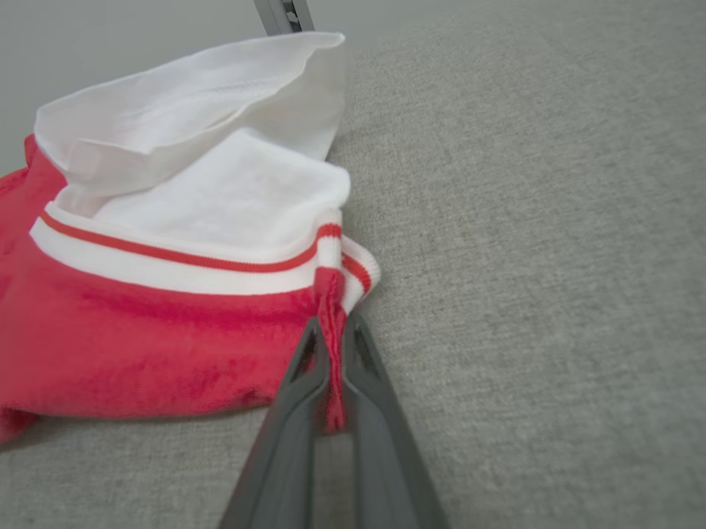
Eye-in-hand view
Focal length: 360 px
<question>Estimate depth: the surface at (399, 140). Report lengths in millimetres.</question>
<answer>157</answer>
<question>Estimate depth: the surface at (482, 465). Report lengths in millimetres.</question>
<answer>74</answer>
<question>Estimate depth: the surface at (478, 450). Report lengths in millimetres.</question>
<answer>76</answer>
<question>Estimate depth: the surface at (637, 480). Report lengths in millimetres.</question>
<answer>68</answer>
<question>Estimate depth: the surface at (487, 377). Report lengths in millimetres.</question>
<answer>85</answer>
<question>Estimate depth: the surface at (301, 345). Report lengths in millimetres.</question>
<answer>85</answer>
